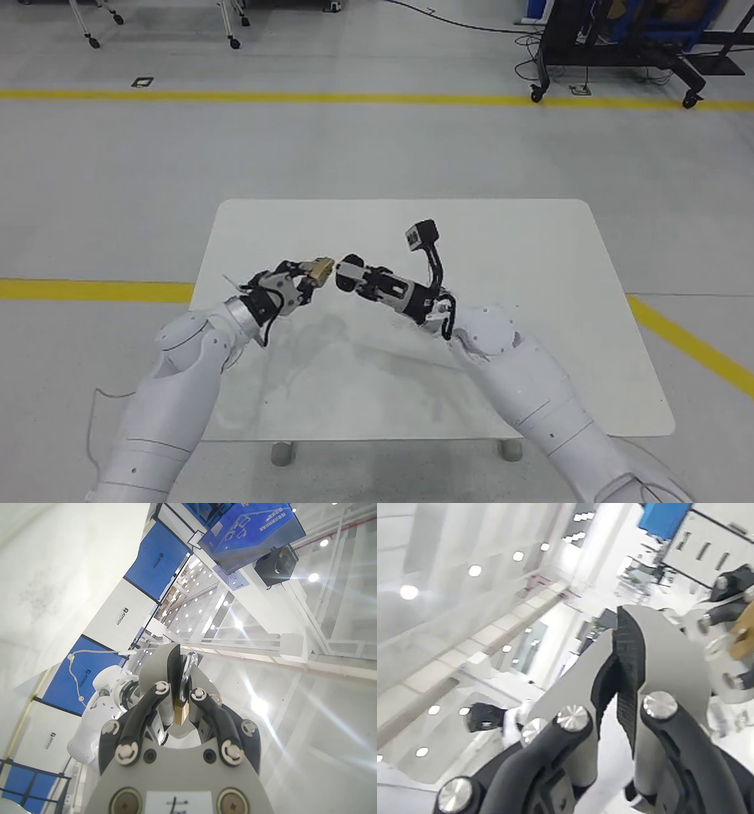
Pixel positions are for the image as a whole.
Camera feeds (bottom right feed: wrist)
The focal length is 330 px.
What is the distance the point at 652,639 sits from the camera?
0.096 metres

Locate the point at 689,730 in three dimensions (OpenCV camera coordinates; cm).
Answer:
(3.0, 1.7, 7.7)

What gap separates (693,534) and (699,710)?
1.974 m

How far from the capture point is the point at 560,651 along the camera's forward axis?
7093 mm

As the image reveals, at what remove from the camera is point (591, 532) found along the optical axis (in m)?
6.564

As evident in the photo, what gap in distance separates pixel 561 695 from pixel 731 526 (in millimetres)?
1996

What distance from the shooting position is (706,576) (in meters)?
1.840

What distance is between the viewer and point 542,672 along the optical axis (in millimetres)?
7237

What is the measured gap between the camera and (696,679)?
89mm

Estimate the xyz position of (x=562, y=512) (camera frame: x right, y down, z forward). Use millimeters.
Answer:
(-41, -3053, 6634)

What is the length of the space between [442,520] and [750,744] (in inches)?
199.86

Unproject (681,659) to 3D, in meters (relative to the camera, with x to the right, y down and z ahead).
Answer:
(0.034, 0.000, 0.092)

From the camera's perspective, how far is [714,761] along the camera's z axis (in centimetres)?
7.1

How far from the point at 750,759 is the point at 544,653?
671.1cm

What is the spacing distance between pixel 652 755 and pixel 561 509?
725.3cm

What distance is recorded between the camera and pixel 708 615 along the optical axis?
0.190 meters

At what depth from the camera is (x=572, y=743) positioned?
81 millimetres

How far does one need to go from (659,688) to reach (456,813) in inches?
2.24
